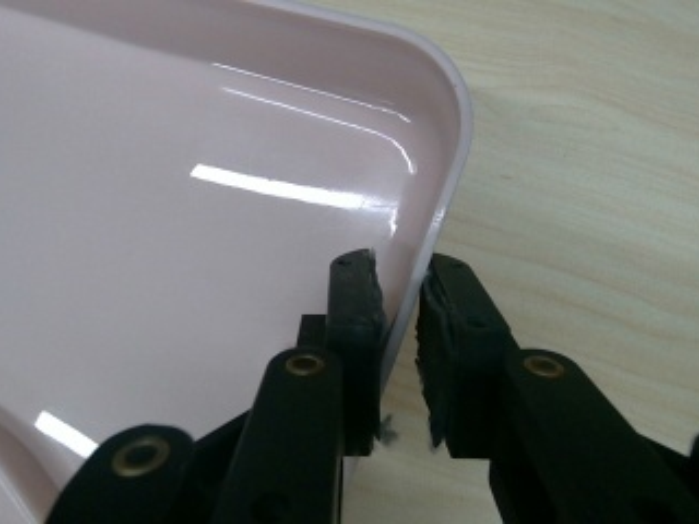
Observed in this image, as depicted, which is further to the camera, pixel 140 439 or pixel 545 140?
pixel 545 140

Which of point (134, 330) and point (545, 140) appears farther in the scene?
point (545, 140)

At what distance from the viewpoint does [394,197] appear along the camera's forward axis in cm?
16.2

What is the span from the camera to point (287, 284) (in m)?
0.17

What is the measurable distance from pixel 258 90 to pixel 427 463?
0.529ft

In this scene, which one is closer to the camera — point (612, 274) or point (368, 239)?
point (368, 239)

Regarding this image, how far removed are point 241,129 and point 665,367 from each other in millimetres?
185

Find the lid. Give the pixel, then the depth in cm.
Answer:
[162,219], 17.8 cm

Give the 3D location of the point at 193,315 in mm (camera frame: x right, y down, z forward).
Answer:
(-57, 20, 174)

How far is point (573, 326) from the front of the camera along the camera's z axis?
18.9cm

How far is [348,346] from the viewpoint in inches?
3.18

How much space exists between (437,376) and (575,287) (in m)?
0.13

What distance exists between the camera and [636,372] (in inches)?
7.21

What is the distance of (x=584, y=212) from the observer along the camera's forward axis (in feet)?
0.63

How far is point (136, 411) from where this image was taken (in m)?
0.17

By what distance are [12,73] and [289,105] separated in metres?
0.12

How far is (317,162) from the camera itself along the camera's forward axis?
0.17 metres

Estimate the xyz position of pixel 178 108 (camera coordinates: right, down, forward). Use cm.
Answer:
(-6.5, -5.8, 18.0)
